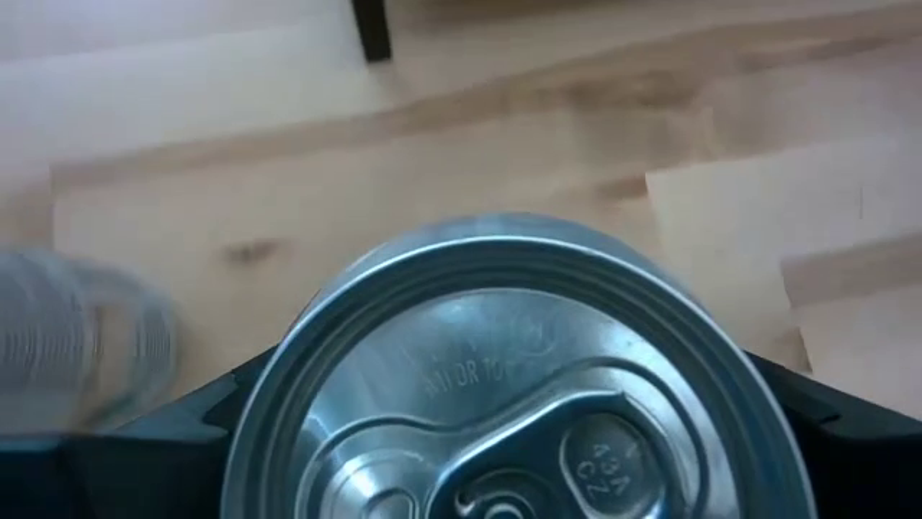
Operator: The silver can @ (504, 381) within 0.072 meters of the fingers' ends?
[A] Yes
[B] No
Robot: A
